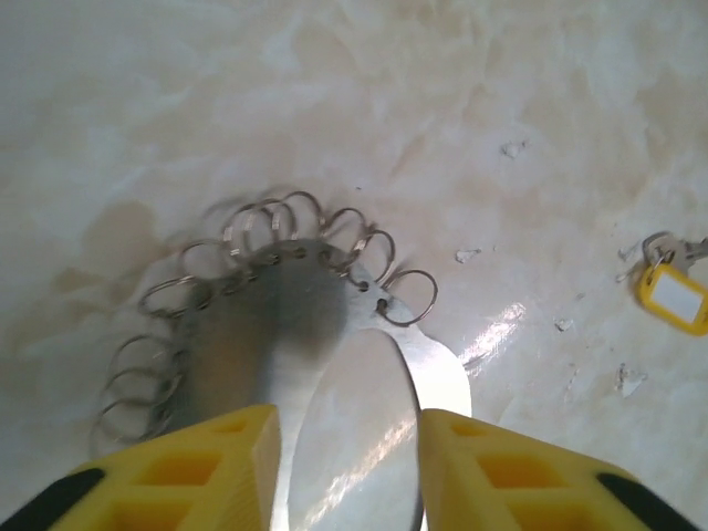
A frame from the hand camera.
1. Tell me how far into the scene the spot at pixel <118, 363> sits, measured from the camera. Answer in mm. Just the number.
144
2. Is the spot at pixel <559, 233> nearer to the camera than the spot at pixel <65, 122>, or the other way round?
spot at pixel <65, 122>
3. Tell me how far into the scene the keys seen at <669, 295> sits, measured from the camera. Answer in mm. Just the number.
199
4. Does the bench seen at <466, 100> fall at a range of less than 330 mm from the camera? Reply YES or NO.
YES
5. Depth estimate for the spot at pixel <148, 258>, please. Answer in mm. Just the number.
148
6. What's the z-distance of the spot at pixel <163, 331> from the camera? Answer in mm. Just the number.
148
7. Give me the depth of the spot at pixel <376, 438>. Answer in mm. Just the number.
164
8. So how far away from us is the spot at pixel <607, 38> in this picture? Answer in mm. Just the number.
202
